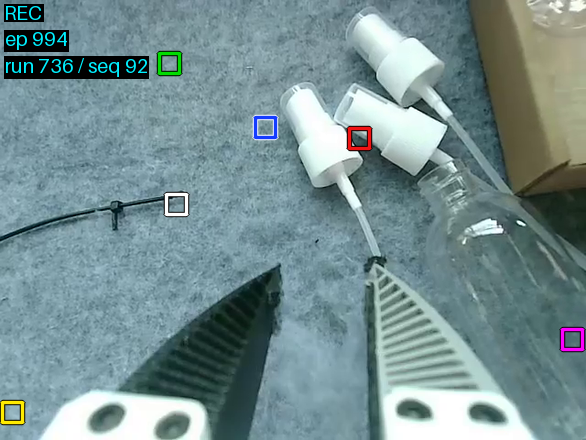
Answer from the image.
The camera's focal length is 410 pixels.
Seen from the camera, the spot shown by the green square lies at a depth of 20.9 centimetres.
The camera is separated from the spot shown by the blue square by 19.4 centimetres.
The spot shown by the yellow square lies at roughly 19.5 centimetres from the camera.
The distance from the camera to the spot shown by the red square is 18.4 centimetres.
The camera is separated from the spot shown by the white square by 19.6 centimetres.
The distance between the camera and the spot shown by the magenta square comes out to 14.7 centimetres.
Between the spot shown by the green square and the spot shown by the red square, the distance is 10.4 centimetres.
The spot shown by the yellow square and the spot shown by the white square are 12.6 centimetres apart.
